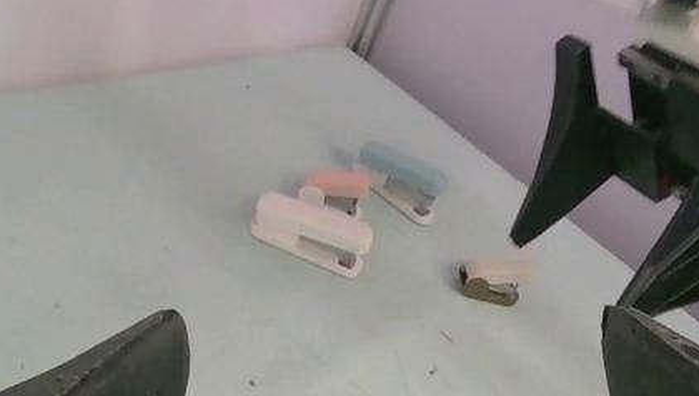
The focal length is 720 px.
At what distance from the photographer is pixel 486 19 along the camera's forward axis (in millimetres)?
937

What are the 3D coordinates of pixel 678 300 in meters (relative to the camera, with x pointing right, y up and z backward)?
(0.168, -0.052, -0.351)

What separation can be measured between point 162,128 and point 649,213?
1.887 feet

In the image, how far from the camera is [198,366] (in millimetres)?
517

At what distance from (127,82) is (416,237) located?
1.120 ft

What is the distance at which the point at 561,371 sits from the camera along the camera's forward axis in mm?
646

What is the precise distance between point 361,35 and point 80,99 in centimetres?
45.5

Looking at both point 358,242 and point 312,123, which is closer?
point 358,242

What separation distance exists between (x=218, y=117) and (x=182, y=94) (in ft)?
0.157

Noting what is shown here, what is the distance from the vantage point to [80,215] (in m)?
0.596

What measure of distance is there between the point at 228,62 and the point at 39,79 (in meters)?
0.232

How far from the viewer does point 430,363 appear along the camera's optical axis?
0.599 meters

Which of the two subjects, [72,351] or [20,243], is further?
[20,243]

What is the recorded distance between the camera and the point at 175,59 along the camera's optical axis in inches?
32.57

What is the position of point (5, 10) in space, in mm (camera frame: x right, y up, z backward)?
(-293, 160, -644)

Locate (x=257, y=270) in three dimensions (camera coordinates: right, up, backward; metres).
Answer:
(-0.077, -0.062, -0.615)

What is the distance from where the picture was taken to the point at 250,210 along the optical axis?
0.675 m

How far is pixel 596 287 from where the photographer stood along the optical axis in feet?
2.558

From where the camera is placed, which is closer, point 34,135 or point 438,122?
point 34,135

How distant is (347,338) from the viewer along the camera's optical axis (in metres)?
0.587

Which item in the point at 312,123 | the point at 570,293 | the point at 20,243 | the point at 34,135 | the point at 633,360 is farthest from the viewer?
the point at 312,123

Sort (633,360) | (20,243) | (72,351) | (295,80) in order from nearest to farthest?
(633,360)
(72,351)
(20,243)
(295,80)

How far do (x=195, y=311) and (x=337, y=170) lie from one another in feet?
0.719
